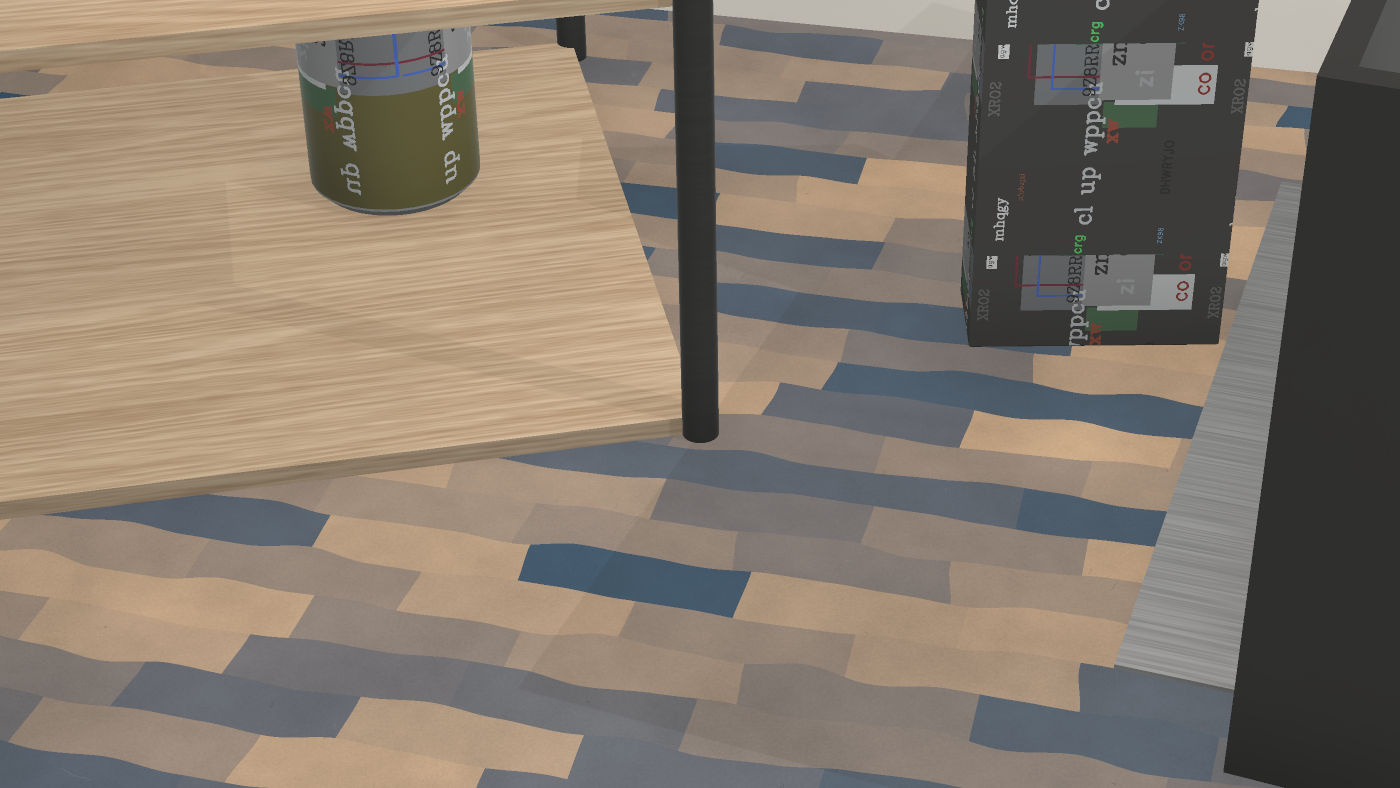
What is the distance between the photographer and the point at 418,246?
957 mm

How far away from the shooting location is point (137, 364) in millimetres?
893

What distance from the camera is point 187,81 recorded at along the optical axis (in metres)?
1.07

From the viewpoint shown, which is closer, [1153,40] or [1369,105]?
[1369,105]

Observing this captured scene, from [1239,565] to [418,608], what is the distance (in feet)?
0.84

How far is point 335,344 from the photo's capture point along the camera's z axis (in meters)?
0.90

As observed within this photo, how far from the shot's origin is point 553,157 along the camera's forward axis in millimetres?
1012

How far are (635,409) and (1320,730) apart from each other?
267 mm

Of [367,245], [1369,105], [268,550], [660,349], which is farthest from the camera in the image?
[367,245]

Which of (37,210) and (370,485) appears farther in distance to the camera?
(37,210)

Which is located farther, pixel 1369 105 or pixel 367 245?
pixel 367 245

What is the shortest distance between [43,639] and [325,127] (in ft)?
0.84

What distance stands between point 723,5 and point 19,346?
59.0 cm

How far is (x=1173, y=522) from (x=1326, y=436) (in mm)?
169

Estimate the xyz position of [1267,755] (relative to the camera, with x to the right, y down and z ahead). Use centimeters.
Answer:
(15.9, 10.1, 71.4)

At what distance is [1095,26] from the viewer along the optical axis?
2.742 feet

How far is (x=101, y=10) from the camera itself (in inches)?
30.05

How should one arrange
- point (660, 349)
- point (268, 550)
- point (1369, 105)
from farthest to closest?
point (660, 349) → point (268, 550) → point (1369, 105)

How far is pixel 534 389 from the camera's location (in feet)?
2.88

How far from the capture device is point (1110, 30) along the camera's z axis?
836 mm

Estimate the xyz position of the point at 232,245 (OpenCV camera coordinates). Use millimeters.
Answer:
(-176, -56, 960)

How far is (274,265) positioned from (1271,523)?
421 mm

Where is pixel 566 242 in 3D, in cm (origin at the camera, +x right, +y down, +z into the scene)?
(-5.0, -5.7, 95.8)
